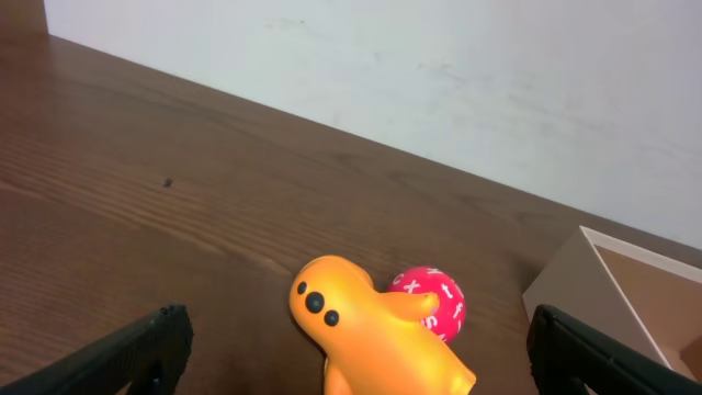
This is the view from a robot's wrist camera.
Seen from the wrist camera, if a straight sideways move brings the gripper against the red ball at 422,280, which side of the red ball at 422,280, right or left, stays untouched?
Right.

Suppose the image is rotated 180 degrees. Which of the red ball at 422,280 or the yellow duck toy at 388,358 would end up nearer the top edge?
The yellow duck toy.

